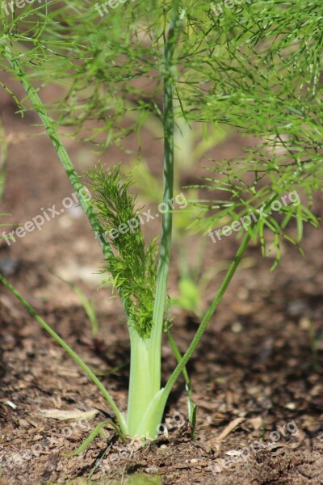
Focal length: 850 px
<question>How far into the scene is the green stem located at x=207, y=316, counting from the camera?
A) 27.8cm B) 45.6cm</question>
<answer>B) 45.6cm</answer>
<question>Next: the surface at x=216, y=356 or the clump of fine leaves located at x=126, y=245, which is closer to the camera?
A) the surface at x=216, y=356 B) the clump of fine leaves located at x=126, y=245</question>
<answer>B) the clump of fine leaves located at x=126, y=245</answer>
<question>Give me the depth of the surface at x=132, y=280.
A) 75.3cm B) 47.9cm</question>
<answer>B) 47.9cm</answer>
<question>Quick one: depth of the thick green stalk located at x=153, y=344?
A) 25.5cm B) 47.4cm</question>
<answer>B) 47.4cm</answer>
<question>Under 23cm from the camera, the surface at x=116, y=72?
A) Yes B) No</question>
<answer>B) No</answer>
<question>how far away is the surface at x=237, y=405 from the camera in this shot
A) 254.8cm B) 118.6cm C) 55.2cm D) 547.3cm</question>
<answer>C) 55.2cm</answer>
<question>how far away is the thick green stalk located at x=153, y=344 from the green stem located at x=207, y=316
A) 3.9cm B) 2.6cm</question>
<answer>A) 3.9cm</answer>
